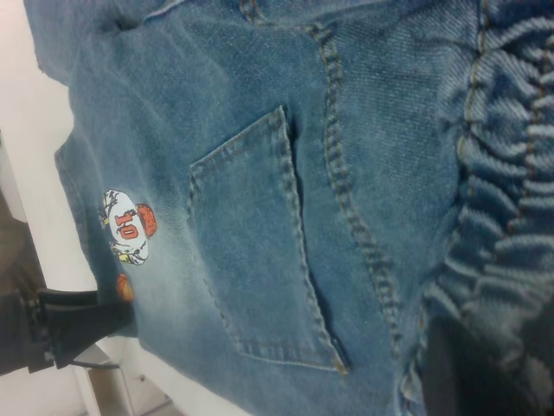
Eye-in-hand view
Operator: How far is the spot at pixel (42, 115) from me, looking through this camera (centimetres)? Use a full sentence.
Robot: The spot at pixel (42, 115) appears at a camera distance of 59.5 cm.
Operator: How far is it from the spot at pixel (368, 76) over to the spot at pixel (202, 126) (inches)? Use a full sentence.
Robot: Between the spot at pixel (368, 76) and the spot at pixel (202, 126), the distance is 4.8 in.
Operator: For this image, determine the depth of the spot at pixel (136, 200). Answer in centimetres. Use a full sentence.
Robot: The distance from the camera to the spot at pixel (136, 200) is 38.8 cm.
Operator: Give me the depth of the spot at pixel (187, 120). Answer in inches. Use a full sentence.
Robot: Measured from the camera, the spot at pixel (187, 120) is 11.5 in away.
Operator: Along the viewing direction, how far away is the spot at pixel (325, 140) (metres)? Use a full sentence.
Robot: Looking through the camera, the spot at pixel (325, 140) is about 0.208 m away.
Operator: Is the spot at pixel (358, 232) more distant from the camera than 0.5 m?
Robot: No.
